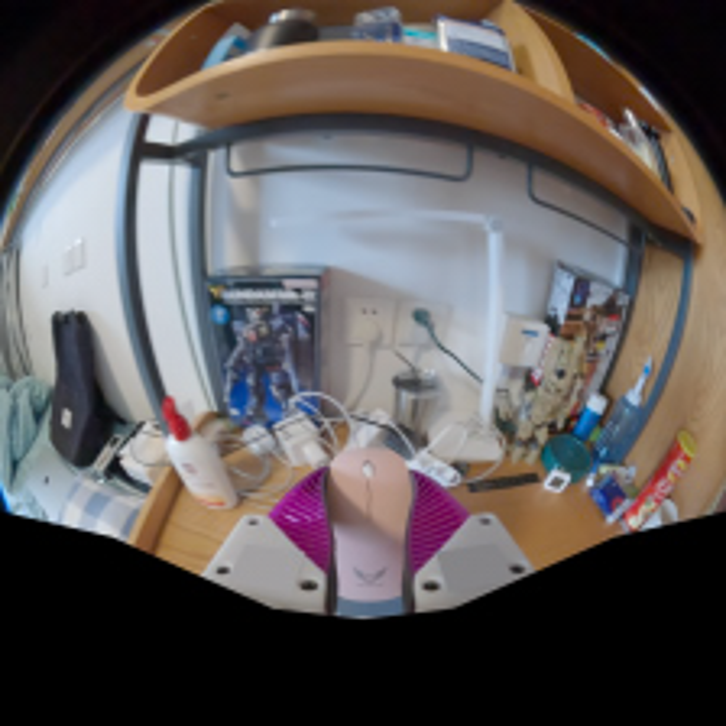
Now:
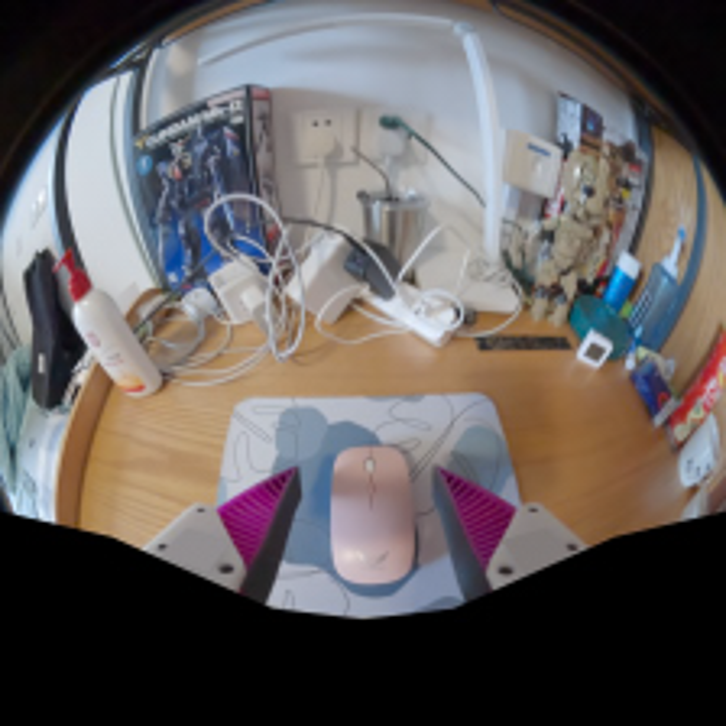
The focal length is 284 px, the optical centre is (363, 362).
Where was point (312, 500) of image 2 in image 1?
hidden
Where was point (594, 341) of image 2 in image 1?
[556, 475]
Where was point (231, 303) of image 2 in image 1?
[295, 452]
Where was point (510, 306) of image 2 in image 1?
[495, 455]
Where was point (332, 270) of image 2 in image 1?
[375, 444]
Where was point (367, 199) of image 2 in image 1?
[399, 384]
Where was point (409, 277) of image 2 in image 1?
[423, 437]
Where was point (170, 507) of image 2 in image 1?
hidden
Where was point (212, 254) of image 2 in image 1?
[275, 406]
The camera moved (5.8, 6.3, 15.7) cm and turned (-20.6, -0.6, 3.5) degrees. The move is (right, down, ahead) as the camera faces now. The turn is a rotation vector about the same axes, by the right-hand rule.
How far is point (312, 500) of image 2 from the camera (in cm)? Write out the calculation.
In image 1: hidden, so can't triangulate
Depth by eye ≈ 21.0 cm
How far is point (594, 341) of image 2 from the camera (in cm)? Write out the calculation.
In image 1: (556, 475)
Lens distortion: too large to triangulate
Depth by eye ≈ 28.2 cm
